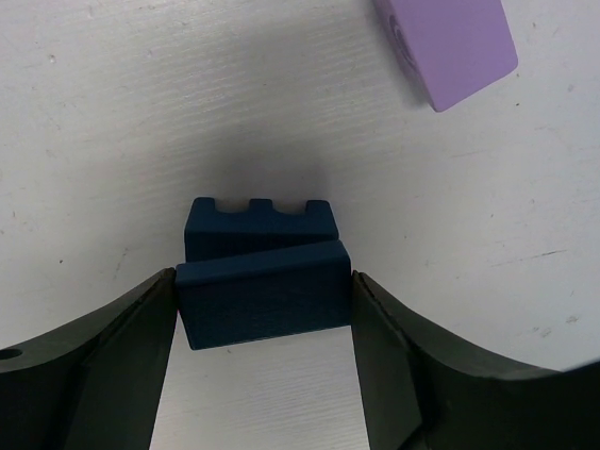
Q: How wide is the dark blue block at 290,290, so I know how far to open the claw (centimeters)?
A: 3.1cm
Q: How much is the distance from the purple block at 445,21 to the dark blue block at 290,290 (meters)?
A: 0.099m
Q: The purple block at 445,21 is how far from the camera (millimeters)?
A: 128mm
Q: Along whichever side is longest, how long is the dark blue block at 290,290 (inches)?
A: 2.3in
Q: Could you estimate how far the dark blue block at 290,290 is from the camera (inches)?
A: 5.6in
